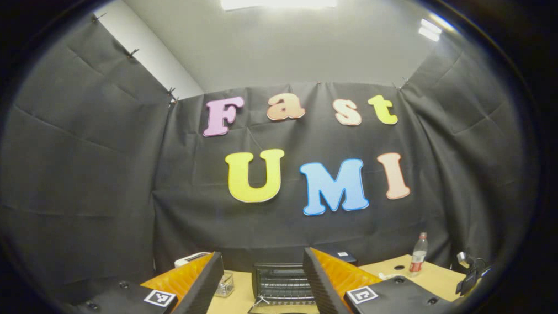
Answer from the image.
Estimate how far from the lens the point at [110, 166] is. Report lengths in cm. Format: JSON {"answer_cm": 59.3}
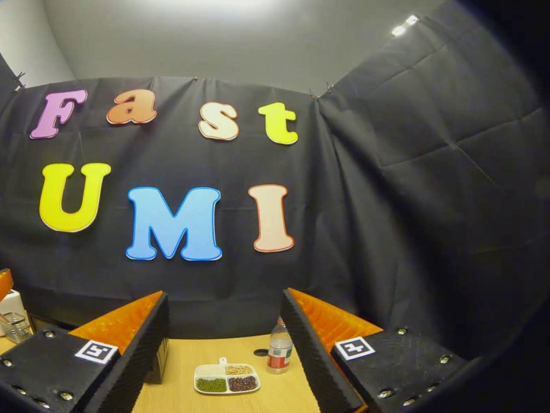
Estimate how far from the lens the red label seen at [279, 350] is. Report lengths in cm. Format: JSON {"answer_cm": 43.6}
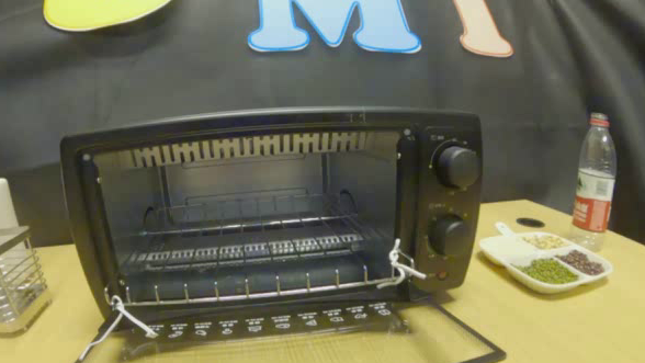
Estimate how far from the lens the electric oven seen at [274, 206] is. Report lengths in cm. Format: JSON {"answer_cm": 56.4}
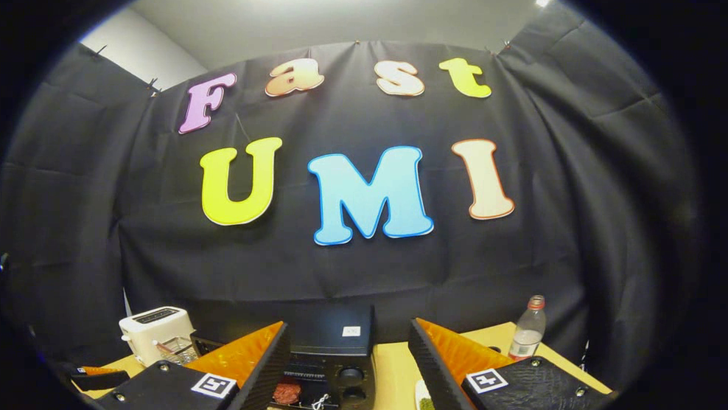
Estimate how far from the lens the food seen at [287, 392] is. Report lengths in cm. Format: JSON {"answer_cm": 26.8}
